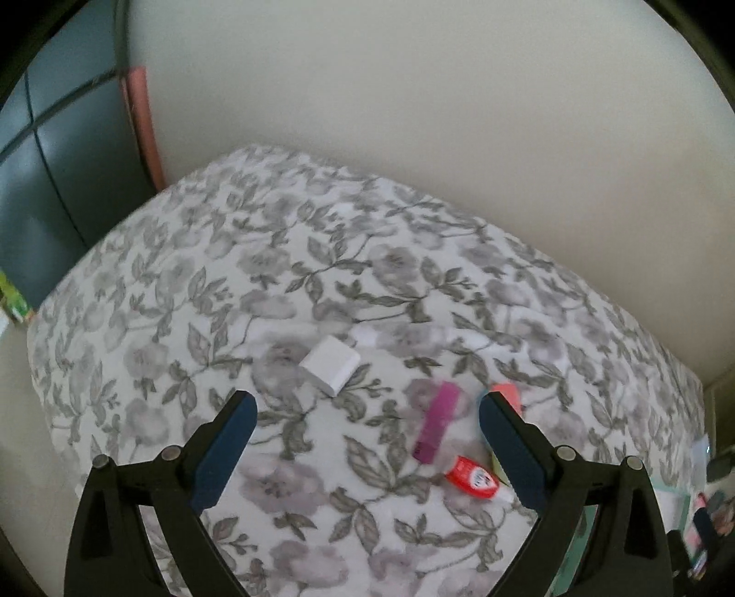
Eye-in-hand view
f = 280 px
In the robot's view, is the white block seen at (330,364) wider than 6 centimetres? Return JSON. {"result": false}
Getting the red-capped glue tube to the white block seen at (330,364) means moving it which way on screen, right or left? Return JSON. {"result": "left"}
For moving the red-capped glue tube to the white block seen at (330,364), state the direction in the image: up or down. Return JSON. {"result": "up"}
